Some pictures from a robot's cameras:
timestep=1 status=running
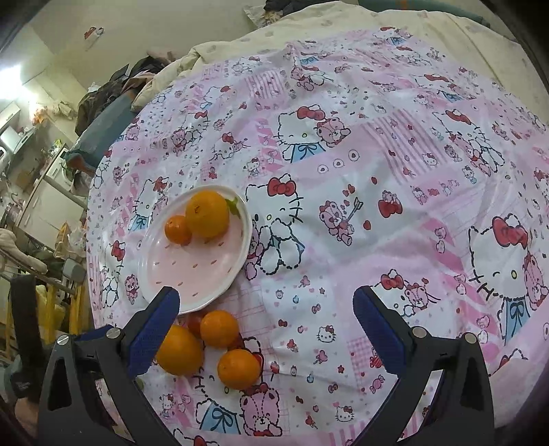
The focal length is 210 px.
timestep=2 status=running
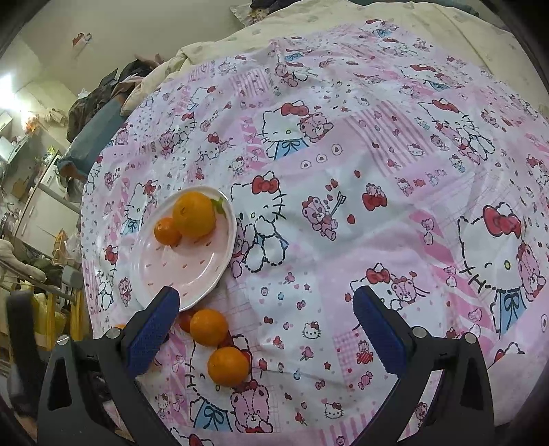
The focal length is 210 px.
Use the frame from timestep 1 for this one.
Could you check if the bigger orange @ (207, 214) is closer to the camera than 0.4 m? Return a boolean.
True
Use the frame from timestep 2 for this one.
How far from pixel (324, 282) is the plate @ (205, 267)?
Just about 0.152 m.
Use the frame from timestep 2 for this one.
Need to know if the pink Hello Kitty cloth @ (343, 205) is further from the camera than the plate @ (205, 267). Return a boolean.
False
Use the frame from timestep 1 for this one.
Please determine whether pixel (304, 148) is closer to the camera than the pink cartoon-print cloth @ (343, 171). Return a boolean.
False
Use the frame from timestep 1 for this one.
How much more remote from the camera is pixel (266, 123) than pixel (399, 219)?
Just about 0.167 m.
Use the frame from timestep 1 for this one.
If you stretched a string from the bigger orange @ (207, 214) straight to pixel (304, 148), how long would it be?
Roughly 0.166 m in a straight line.
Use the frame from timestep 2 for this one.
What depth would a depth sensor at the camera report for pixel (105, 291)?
Close to 0.301 m.
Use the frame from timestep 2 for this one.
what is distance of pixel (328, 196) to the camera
The depth is 0.228 m.
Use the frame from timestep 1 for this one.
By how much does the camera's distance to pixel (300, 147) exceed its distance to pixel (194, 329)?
0.079 m.
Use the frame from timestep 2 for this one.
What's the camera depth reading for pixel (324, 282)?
0.199 m, roughly.
